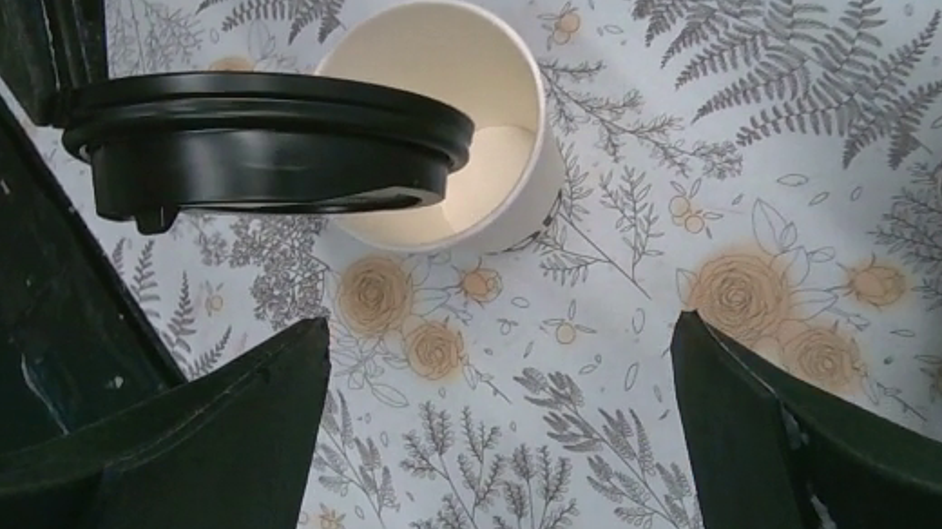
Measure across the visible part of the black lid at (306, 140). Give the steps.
Actual size ≈ 8.1 cm
Opposite edges: (83, 159), (472, 127)
Size in the image = sqrt((472 - 83)^2 + (159 - 127)^2) = 390 px
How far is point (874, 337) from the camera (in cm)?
29.3
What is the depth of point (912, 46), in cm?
30.5
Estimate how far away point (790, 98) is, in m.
0.315
